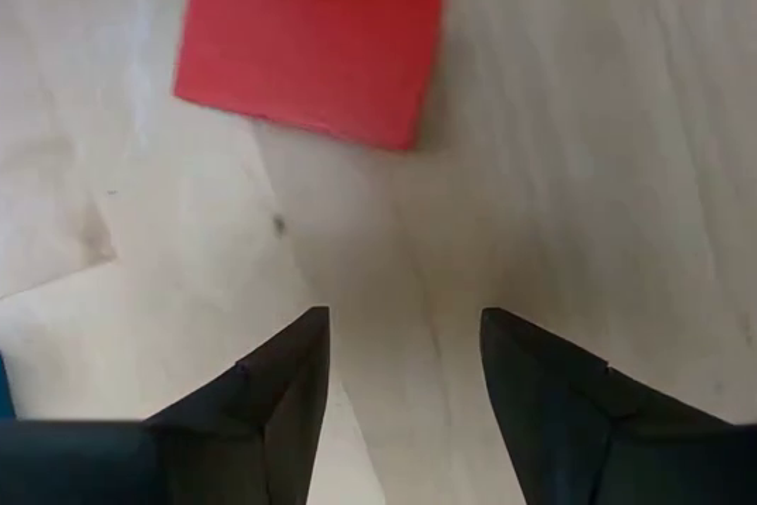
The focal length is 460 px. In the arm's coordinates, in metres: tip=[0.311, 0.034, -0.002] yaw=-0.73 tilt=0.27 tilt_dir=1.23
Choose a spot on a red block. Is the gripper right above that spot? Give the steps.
Red block: pixel (313, 62)
Going straight down, the gripper lands at: (408, 330)
Gap right in the picture ~ -0.018 m
Gap up in the picture ~ 0.058 m
Picture right, in the arm's axes = (cos(yaw), sin(yaw)) = (cos(-0.73), sin(-0.73)) = (0.745, -0.667)
Picture up, in the arm's axes = (-sin(yaw), cos(yaw)) = (0.667, 0.745)
Move = gap right * picture right + gap up * picture up = -0.018 * (0.745, -0.667) + 0.058 * (0.667, 0.745) = (0.025, 0.055) m
Goal = tip + move = (0.311, 0.034) + (0.025, 0.055) = (0.336, 0.089) m
Distance to move = sqrt(0.025**2 + 0.055**2) = 0.060 m
Lined up (within 0.02 m)? 0.060 >= 0.02, so no
